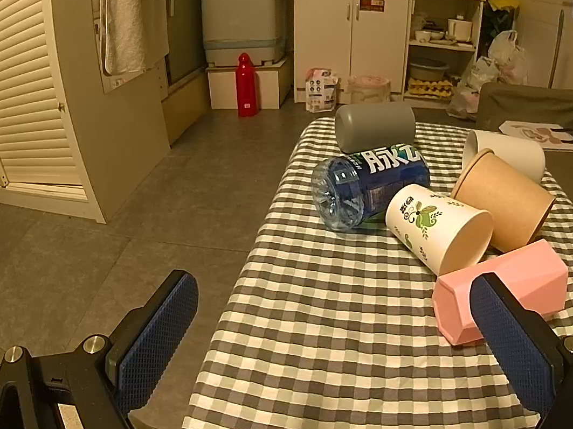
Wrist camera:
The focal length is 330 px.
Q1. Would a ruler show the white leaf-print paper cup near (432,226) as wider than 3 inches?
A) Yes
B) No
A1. B) No

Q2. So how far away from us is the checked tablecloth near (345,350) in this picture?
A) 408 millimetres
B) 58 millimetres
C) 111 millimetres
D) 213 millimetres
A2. D) 213 millimetres

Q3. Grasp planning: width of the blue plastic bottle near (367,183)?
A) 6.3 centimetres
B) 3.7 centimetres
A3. A) 6.3 centimetres

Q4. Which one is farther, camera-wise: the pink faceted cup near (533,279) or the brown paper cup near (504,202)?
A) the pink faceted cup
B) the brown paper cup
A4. B) the brown paper cup

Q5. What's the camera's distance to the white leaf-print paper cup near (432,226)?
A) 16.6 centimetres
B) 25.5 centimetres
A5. B) 25.5 centimetres

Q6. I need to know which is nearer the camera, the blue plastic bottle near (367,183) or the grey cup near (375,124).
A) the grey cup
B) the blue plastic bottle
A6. B) the blue plastic bottle

